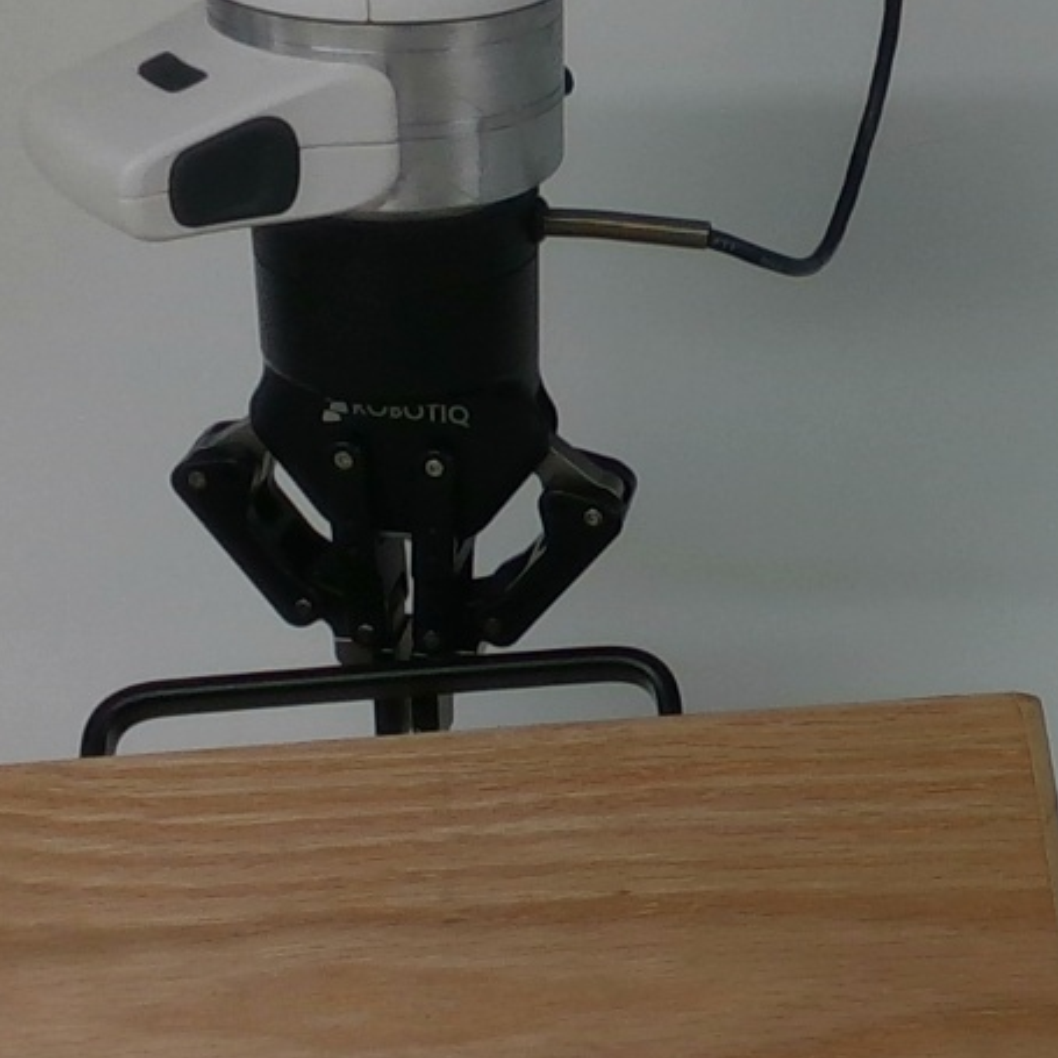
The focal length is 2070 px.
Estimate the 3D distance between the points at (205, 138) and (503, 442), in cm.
12.8
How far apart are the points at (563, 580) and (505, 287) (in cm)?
9.1
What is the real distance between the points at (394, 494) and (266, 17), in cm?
14.4
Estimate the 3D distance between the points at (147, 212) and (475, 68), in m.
0.083
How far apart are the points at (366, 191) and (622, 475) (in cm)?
12.5
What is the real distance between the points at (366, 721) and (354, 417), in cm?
10.4
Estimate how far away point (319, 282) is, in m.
0.517
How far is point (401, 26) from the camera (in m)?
0.477
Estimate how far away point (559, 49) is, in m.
0.512
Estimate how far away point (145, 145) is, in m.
0.465
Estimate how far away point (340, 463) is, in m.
0.560
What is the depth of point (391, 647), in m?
0.603
